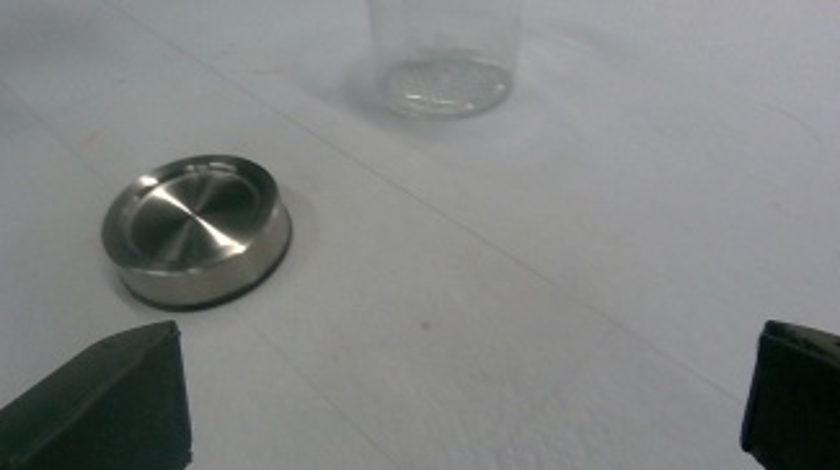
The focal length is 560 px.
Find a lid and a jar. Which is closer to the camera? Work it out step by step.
Lid: pixel (197, 231), depth ≈ 22.0 cm
Jar: pixel (443, 58), depth ≈ 27.9 cm
Depths: 22.0 < 27.9
Closer: lid
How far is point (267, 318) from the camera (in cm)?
21.5
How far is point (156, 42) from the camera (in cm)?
35.3
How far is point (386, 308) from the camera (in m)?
0.215
